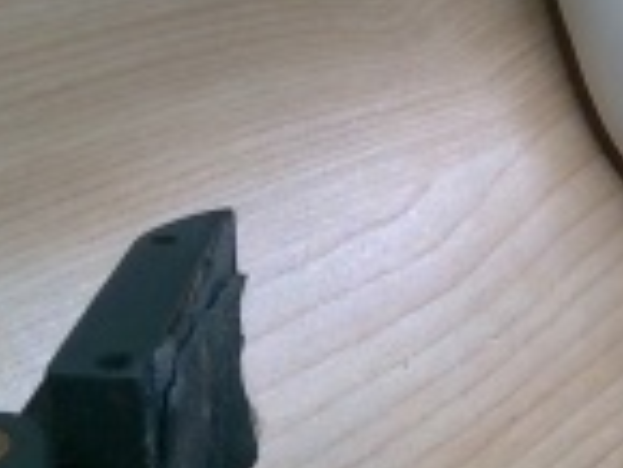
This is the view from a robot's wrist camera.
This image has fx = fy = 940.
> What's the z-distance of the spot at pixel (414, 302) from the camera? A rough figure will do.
186 mm
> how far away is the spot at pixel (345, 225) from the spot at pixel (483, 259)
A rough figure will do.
31 mm
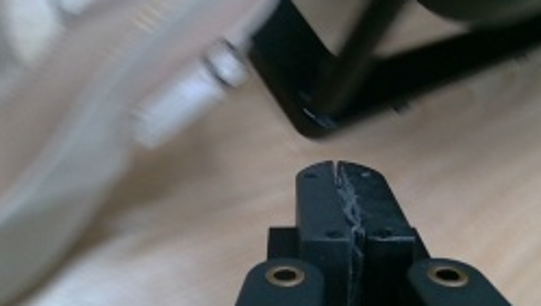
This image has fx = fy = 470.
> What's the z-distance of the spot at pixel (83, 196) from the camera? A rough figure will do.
161 mm
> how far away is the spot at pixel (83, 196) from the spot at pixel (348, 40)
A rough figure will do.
119 mm
